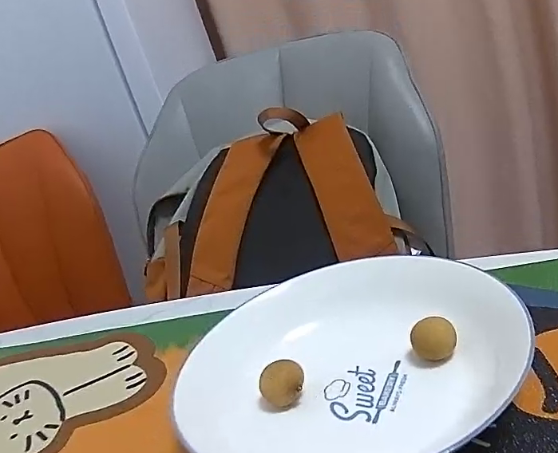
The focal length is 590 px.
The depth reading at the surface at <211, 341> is 14.6 inches.
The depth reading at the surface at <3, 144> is 44.1 inches.
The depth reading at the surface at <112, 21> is 40.7 inches.
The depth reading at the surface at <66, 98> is 43.4 inches.
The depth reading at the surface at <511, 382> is 10.1 inches.
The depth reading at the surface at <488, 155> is 56.8 inches.
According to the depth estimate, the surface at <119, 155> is 44.5 inches from the camera.
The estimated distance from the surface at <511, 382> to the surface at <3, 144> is 44.1 inches.
